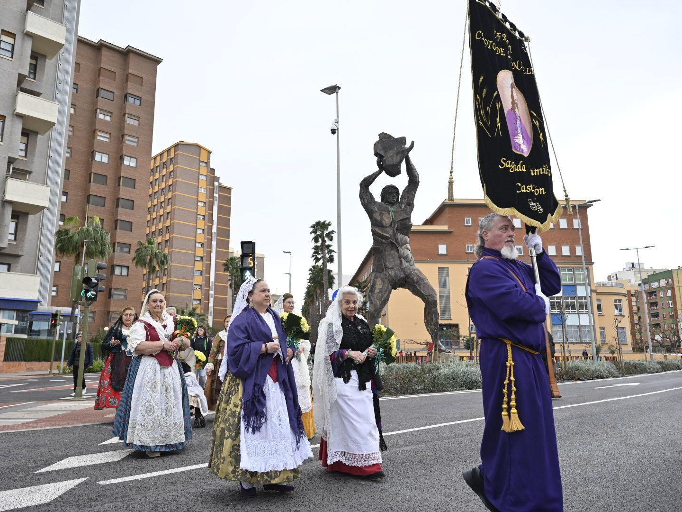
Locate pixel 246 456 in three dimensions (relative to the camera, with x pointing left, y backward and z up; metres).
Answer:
(0.84, -4.46, -1.76)

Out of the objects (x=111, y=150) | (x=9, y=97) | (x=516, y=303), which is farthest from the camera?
(x=111, y=150)

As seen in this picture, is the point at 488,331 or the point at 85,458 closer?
the point at 488,331

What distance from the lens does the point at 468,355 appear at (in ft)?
154

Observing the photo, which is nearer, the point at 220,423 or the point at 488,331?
the point at 488,331

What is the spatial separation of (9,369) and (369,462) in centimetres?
3037

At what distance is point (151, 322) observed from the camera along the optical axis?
6.52 meters

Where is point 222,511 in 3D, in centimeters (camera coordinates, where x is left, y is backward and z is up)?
(95, -404, -203)

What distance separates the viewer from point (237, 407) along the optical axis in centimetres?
470

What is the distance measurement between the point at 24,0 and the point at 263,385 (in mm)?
36443

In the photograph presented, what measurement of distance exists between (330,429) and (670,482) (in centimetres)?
330

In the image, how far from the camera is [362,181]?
15.7m

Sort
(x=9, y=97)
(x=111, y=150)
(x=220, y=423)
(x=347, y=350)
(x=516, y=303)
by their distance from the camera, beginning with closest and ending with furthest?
1. (x=516, y=303)
2. (x=220, y=423)
3. (x=347, y=350)
4. (x=9, y=97)
5. (x=111, y=150)

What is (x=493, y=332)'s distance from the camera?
11.3ft

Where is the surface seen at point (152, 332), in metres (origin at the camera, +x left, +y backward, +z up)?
(2.41, -6.42, -0.98)

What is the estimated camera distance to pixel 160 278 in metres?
73.7

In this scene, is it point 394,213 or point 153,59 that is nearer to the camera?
point 394,213

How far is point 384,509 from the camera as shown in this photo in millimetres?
4119

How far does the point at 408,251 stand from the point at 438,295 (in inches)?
1900

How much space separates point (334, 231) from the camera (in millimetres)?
52630

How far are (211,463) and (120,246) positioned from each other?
56.1m

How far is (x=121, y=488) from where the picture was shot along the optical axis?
15.4ft

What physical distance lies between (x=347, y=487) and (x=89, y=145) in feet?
196
